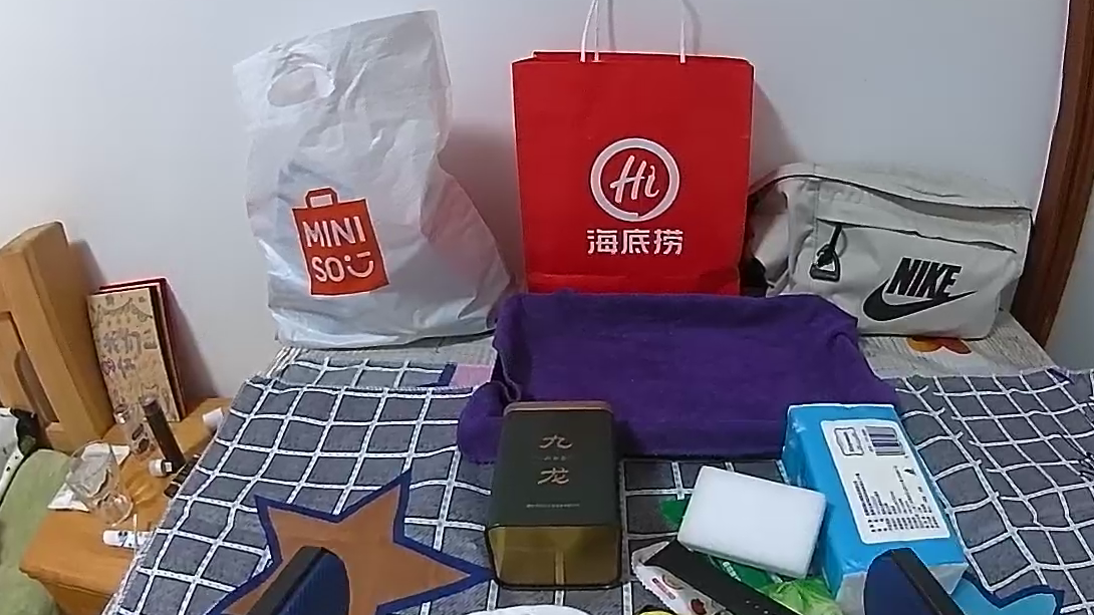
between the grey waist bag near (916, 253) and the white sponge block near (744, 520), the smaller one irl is the white sponge block.
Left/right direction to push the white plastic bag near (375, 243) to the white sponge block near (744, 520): right.
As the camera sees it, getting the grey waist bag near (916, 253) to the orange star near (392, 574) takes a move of 478mm left, 266mm down and 220mm back.
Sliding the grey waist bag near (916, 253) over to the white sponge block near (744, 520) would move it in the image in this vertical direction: down.
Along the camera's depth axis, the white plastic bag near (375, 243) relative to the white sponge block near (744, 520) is farther.
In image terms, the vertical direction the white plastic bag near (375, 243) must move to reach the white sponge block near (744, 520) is down.
